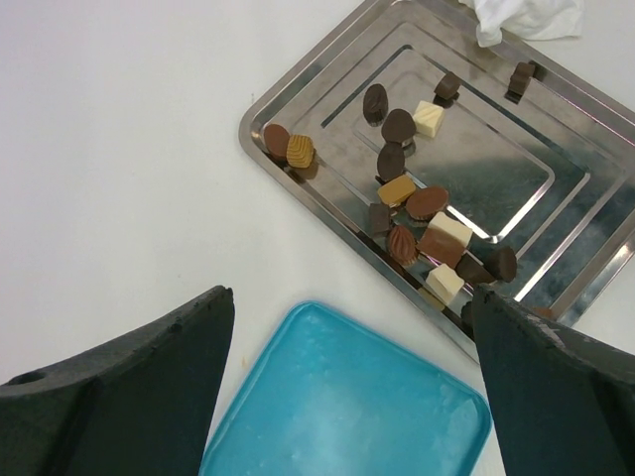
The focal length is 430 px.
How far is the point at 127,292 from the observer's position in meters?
0.41

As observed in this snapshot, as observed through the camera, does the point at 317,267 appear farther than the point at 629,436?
Yes

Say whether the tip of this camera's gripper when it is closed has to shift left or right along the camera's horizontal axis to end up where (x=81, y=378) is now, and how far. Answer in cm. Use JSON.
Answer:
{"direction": "left", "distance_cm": 5.2}

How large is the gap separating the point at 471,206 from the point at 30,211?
1.437ft

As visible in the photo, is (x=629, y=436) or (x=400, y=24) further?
(x=400, y=24)

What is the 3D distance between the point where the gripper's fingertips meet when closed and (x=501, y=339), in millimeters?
54

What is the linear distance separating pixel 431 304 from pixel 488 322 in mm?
229

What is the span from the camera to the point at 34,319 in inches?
16.78

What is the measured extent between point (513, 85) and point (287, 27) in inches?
9.58

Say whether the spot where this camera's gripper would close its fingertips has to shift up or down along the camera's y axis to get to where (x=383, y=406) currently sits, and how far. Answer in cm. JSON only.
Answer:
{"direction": "down", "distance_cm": 11.5}

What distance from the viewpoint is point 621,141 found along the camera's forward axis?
0.36 m

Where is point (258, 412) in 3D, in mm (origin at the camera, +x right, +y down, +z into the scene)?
(-48, 143, 356)

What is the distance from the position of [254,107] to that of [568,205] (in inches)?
12.10

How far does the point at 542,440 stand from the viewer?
88 mm

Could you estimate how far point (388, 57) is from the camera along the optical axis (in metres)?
0.43

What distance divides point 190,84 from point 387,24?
21.6 centimetres

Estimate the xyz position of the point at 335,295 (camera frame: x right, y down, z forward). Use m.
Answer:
(0.017, 0.049, 0.371)

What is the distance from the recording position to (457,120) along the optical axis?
393 millimetres

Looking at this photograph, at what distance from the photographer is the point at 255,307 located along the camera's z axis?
38.3 centimetres

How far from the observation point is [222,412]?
0.36 metres

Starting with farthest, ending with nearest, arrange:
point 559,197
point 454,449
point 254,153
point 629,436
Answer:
point 254,153 > point 559,197 > point 454,449 > point 629,436

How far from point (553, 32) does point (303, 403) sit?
410 millimetres

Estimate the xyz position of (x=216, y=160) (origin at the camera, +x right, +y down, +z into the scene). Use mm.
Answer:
(-98, -77, 434)

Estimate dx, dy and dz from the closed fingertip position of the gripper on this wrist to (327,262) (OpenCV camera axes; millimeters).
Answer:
(-2, 2, 233)

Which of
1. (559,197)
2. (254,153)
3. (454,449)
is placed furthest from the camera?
(254,153)

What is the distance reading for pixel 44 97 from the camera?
50.3cm
